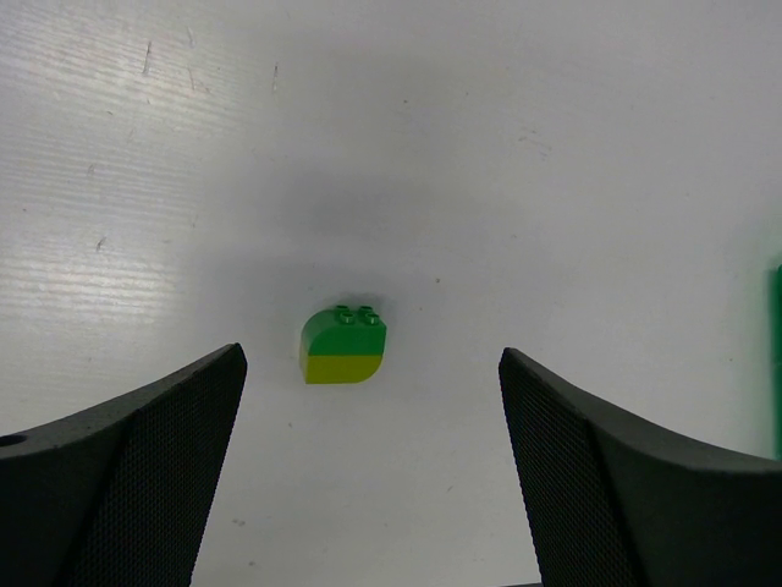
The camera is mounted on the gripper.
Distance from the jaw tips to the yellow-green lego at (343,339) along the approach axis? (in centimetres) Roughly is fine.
Approx. 8 cm.
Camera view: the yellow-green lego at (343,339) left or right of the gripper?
Left.
